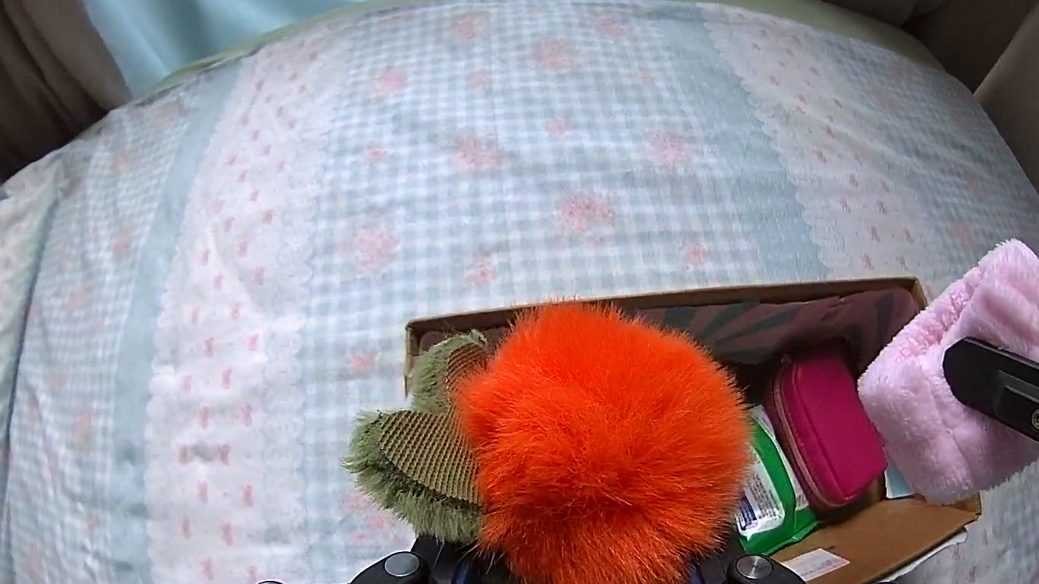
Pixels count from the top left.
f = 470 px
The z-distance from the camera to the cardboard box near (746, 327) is 26.7 centimeters.
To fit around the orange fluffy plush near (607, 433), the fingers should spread 5.7 centimeters.
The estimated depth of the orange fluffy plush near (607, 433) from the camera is 8.1 centimeters.
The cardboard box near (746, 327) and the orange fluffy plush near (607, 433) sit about 21.1 centimeters from each other.
